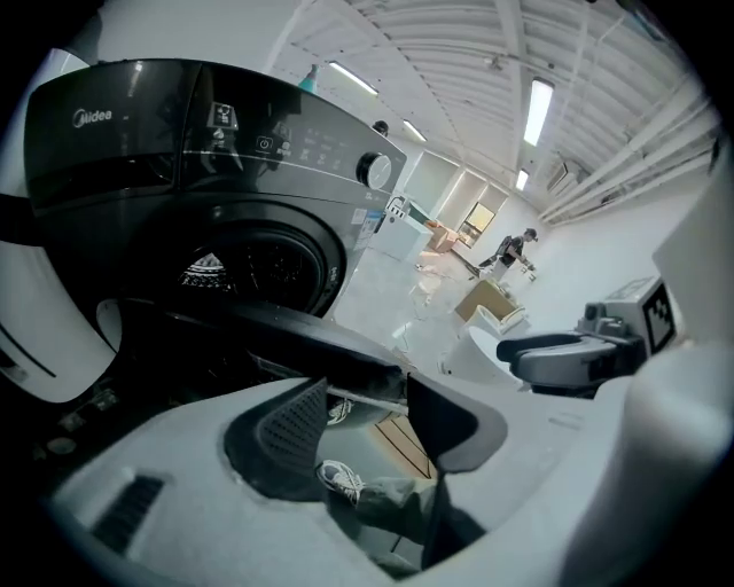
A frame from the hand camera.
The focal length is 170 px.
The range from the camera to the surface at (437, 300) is 2.46 m.
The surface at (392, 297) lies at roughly 2.05 m from the camera.
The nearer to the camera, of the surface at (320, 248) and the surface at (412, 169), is the surface at (320, 248).
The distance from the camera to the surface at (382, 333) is 1.54 m.
